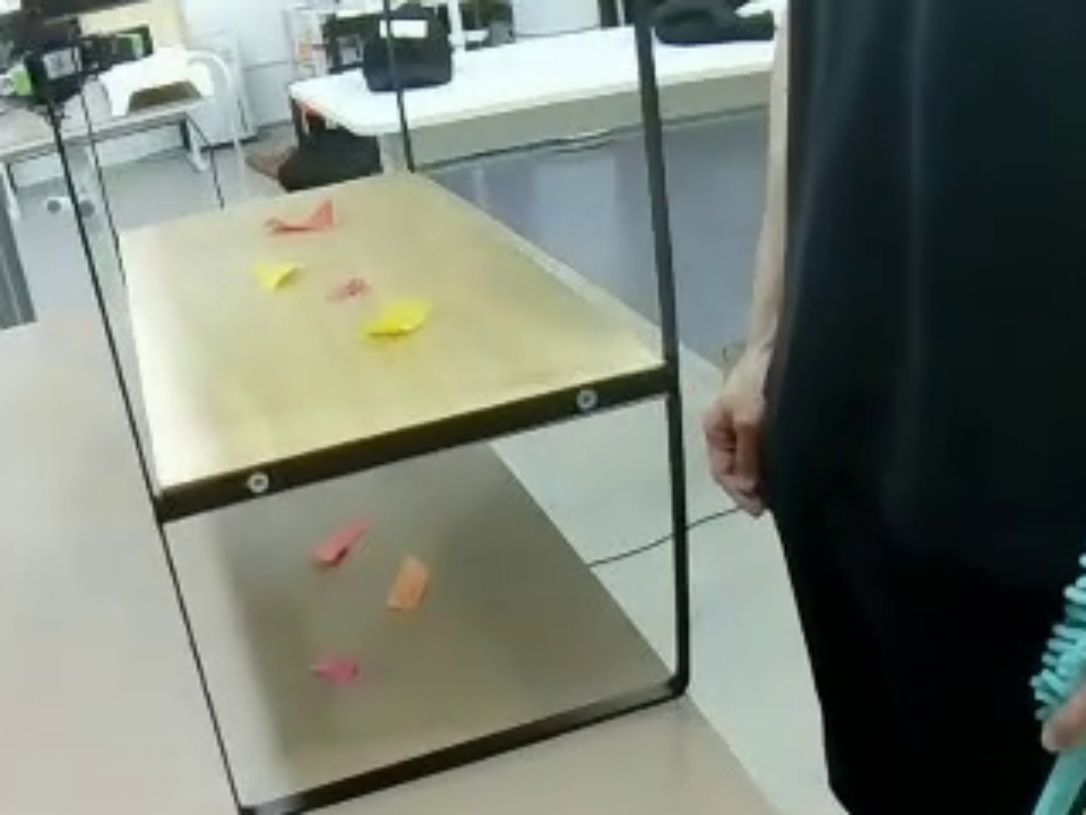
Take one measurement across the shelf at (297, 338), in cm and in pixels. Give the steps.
Physical span ≈ 20.9 cm
Endpoints: (140, 378), (568, 271)
Span in the image = sqrt((568 - 140)^2 + (378 - 271)^2) = 441 px
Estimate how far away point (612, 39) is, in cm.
226.9
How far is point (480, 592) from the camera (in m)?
0.64
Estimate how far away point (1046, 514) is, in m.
0.62
